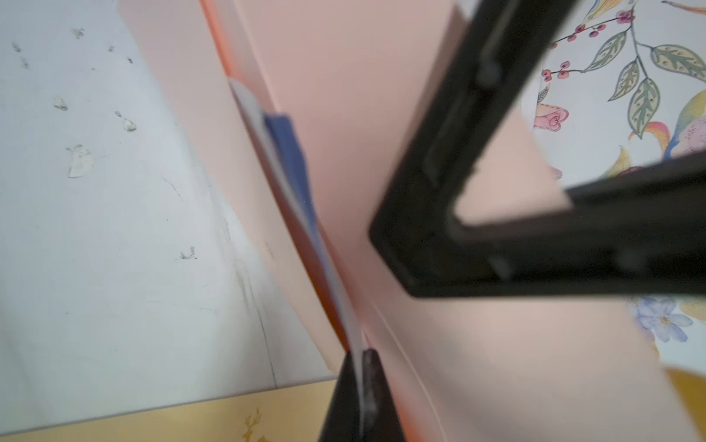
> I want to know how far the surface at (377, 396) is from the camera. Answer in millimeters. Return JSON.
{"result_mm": 78}
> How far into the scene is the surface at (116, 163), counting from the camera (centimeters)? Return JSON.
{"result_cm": 14.1}
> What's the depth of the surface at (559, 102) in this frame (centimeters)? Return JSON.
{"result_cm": 51.3}
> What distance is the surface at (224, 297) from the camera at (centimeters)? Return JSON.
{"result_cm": 18.1}
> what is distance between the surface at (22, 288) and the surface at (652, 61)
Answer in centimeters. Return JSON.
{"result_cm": 72.3}
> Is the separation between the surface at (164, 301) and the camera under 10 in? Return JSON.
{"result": true}
